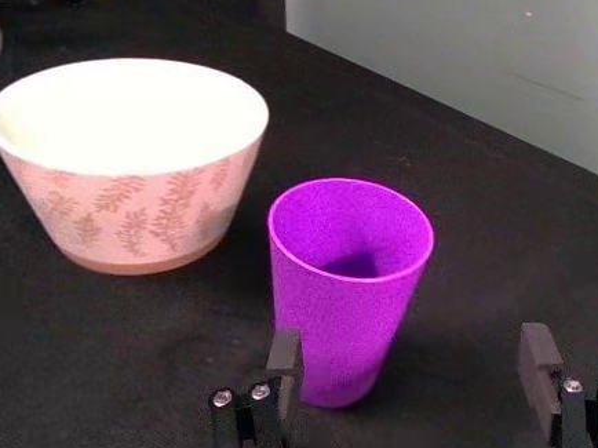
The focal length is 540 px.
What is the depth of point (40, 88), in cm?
28.8
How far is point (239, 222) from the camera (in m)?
0.328
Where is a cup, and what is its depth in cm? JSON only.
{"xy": [349, 283], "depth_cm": 18.9}
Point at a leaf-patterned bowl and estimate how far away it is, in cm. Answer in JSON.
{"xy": [128, 159], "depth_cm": 33.7}
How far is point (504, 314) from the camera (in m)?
0.295
